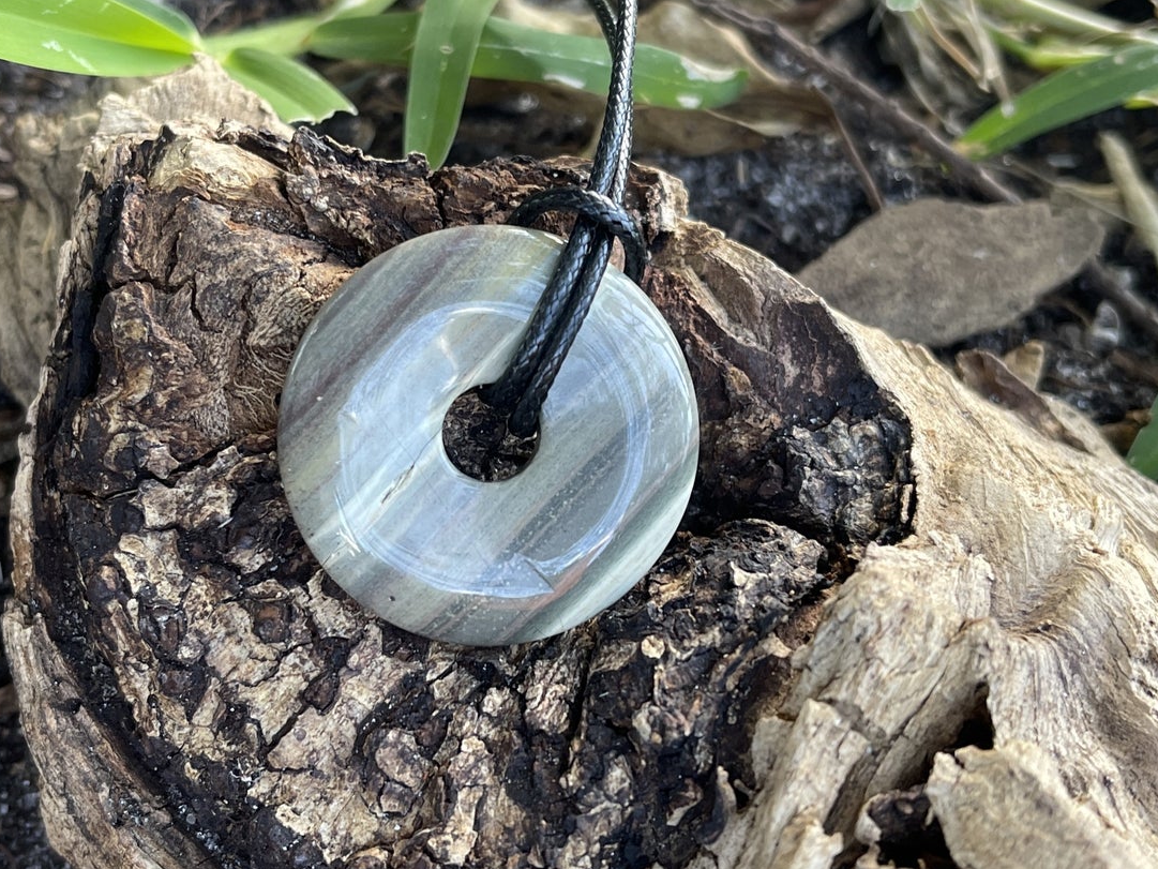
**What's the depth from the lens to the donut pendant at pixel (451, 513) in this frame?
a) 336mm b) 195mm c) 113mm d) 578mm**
b) 195mm

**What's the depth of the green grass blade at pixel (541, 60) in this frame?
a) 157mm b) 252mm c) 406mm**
b) 252mm

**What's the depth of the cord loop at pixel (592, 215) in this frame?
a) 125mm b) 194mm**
b) 194mm

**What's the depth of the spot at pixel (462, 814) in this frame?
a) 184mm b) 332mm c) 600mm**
a) 184mm

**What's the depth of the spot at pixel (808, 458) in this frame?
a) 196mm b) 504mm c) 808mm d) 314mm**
a) 196mm

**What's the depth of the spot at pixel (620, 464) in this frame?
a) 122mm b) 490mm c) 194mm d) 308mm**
c) 194mm

